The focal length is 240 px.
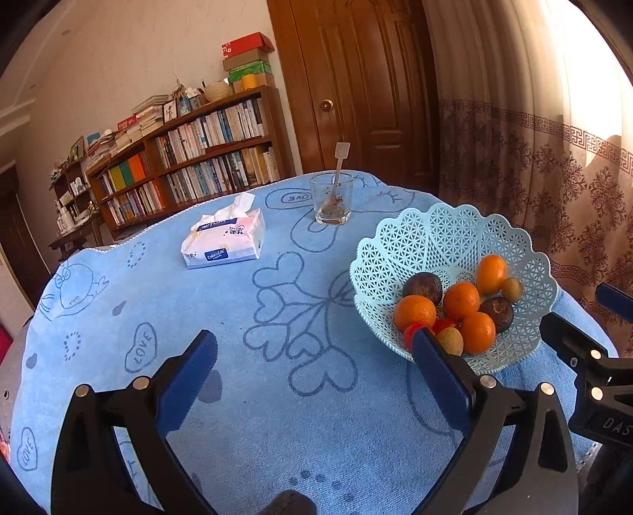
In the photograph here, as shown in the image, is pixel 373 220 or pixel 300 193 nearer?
pixel 373 220

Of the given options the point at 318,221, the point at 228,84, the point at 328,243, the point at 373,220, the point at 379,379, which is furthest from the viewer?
the point at 228,84

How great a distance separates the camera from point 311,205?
0.47 metres

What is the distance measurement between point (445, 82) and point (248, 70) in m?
0.95

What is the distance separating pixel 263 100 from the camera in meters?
0.96

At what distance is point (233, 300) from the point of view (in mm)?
292

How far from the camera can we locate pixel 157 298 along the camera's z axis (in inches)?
12.29

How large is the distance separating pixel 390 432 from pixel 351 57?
1.47 meters

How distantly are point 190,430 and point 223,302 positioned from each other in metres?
0.17

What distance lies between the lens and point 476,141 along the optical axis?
757mm

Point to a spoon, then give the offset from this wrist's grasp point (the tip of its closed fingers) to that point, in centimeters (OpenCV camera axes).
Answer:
(331,198), offset (2.7, -13.4, 24.7)

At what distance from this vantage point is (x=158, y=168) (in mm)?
1222

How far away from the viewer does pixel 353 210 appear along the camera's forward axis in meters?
0.42

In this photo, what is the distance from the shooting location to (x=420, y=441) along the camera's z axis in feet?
0.44

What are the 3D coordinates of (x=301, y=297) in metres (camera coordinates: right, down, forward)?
(-0.015, 0.041, 0.280)

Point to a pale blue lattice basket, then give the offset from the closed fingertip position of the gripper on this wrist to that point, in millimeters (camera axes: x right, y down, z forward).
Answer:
(443, 234), offset (162, -69, 144)

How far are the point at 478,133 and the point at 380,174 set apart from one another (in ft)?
2.19

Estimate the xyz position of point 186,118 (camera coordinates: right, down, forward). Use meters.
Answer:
(-0.695, -0.775, 1.024)

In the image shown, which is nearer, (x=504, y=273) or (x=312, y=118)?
(x=504, y=273)

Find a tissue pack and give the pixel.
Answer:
(223, 242)
